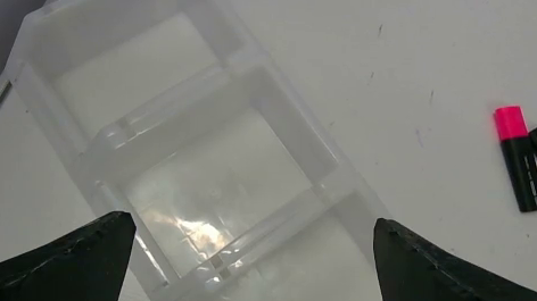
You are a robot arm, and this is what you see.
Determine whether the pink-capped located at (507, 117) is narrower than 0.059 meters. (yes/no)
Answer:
Yes.
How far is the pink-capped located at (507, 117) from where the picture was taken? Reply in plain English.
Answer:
Estimated at 0.433 meters.
